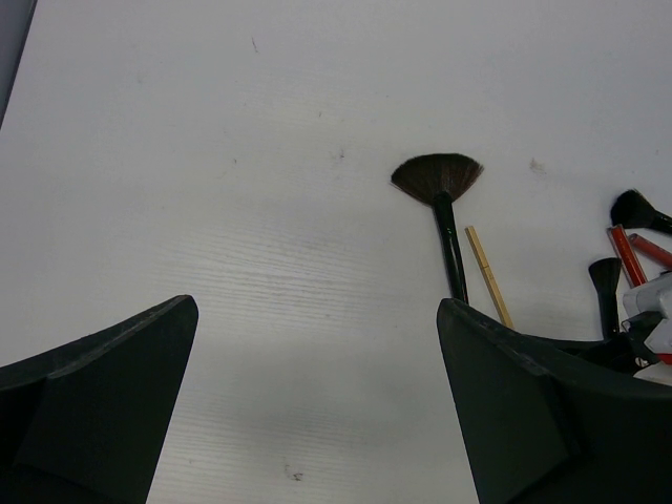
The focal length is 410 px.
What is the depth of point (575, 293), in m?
0.381
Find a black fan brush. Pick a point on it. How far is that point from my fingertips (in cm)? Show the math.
Where the fingertips would meet: at (316, 305), depth ≈ 14.9 cm
Black fan brush: at (633, 212), depth ≈ 39.0 cm
Ahead = object depth - fingertip depth = 39.0 - 14.9 = 24.1 cm
Right of the fingertips ≈ 29.6 cm
Down from the fingertips ≈ -6.1 cm
Total distance = √(ahead² + right² + down²) = √(24.1² + 29.6² + (-6.1)²) = 38.7 cm
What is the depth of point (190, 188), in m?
0.348
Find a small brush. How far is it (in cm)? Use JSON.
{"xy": [605, 272], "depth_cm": 37.6}
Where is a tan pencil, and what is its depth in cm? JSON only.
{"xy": [488, 277], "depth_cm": 36.9}
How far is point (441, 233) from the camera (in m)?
0.366
